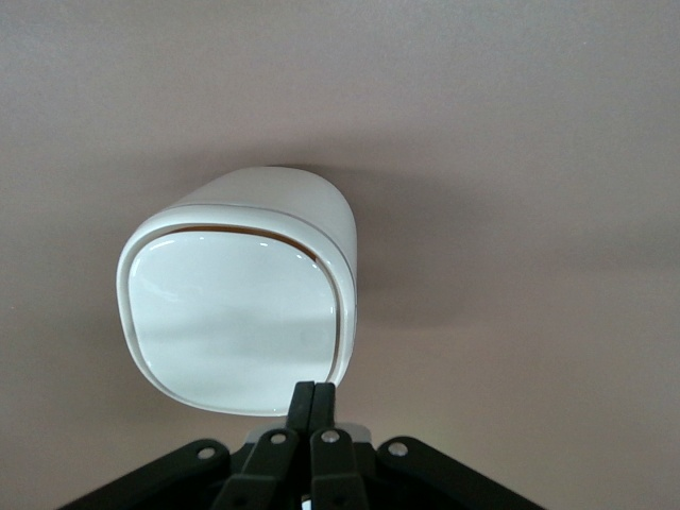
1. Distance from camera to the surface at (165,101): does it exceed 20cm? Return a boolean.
true
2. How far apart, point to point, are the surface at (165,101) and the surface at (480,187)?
Somewhere around 25.1cm.
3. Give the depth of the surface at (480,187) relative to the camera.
I'd estimate 32.1cm.
